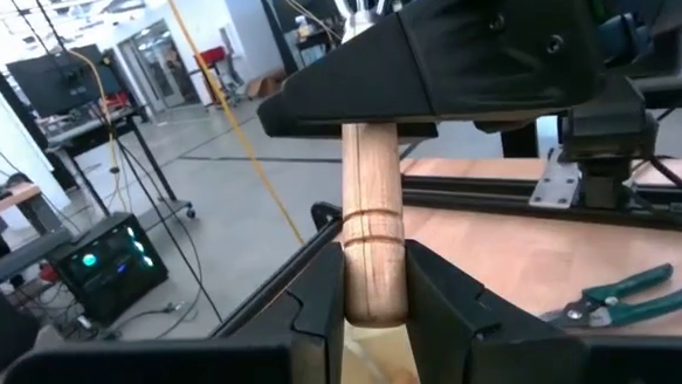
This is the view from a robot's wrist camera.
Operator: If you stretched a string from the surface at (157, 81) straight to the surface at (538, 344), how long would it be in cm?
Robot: 610 cm
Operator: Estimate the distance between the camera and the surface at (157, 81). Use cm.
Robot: 530 cm
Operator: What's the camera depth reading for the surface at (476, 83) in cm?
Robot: 10 cm
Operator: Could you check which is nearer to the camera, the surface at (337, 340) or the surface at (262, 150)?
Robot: the surface at (337, 340)
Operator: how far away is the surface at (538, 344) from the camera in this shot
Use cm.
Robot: 4 cm
